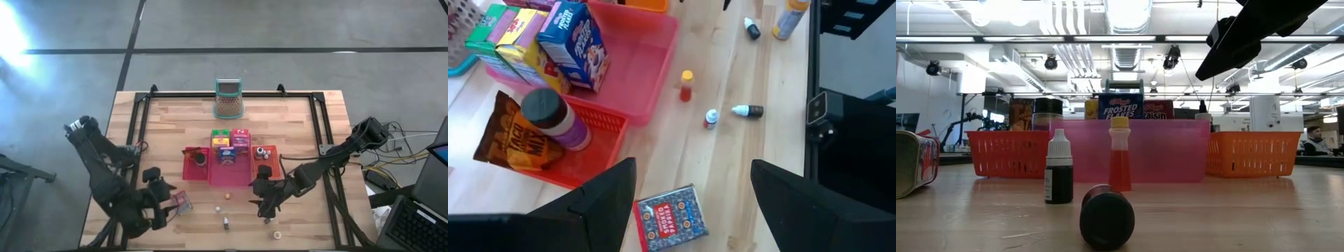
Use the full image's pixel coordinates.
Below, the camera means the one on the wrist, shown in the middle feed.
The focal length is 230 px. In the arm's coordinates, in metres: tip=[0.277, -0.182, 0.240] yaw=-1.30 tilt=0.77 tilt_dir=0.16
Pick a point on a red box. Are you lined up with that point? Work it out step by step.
Red box: at (672, 217)
Where the gripper would land if lowered vertically: (667, 205)
Gap right in the picture ~ 0.006 m
Gap up in the picture ~ -0.014 m
Picture right, in the arm's axes = (cos(yaw), sin(yaw)) = (cos(-1.30), sin(-1.30)) = (0.267, -0.964)
Picture up, in the arm's axes = (-sin(yaw), cos(yaw)) = (0.964, 0.267)
Move = gap right * picture right + gap up * picture up = 0.006 * (0.267, -0.964) + (-0.014) * (0.964, 0.267) = (-0.012, -0.010) m
Target = tip + move = (0.277, -0.182) + (-0.012, -0.010) = (0.265, -0.192) m
Distance to move = sqrt((-0.012)**2 + (-0.010)**2) = 0.016 m
Lined up (within 0.02 m)? 0.016 < 0.02, so yes
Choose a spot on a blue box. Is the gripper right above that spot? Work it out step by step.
Blue box: at (578, 45)
Where the gripper would land if lowered vertically: (667, 205)
Gap right in the picture ~ -0.127 m
Gap up in the picture ~ 0.199 m
Picture right, in the arm's axes = (cos(yaw), sin(yaw)) = (cos(-1.30), sin(-1.30)) = (0.267, -0.964)
Picture up, in the arm's axes = (-sin(yaw), cos(yaw)) = (0.964, 0.267)
Move = gap right * picture right + gap up * picture up = -0.127 * (0.267, -0.964) + 0.199 * (0.964, 0.267) = (0.158, 0.176) m
Target = tip + move = (0.277, -0.182) + (0.158, 0.176) = (0.435, -0.006) m
Distance to move = sqrt(0.158**2 + 0.176**2) = 0.237 m
Lined up (within 0.02 m)? 0.237 >= 0.02, so no
